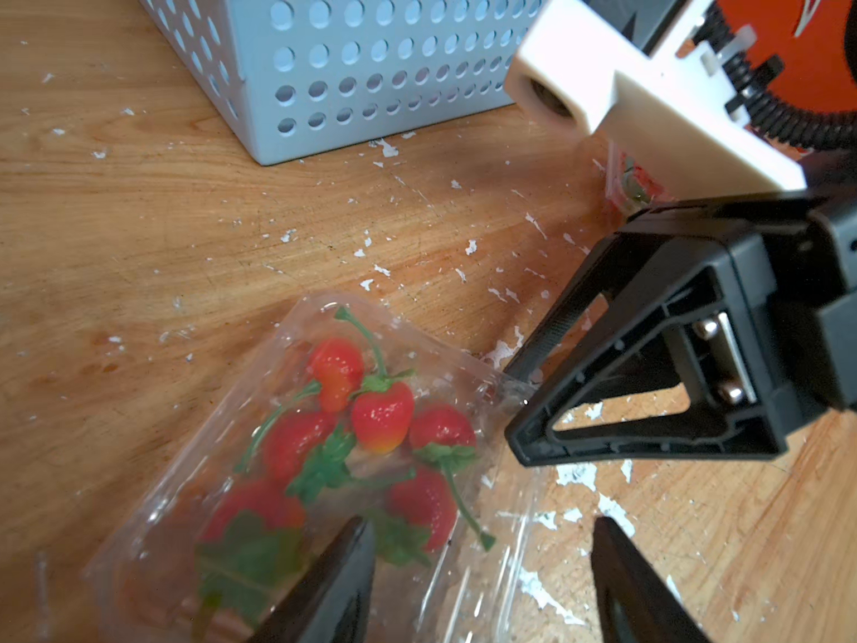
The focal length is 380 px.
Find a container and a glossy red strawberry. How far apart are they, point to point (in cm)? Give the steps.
Container: at (180, 611), depth: about 10.9 cm
Glossy red strawberry: at (336, 363), depth: about 15.3 cm
Difference in the image plane: about 7.0 cm
Depth difference = 15.3 - 10.9 = 4.4 cm
Straight-line distance = sqrt(difference in the image plane^2 + depth difference^2) = sqrt(7.0^2 + 4.4^2) = 8.3 cm
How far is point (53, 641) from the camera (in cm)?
9.9
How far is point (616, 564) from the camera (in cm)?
7.8
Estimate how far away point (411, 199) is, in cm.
21.2
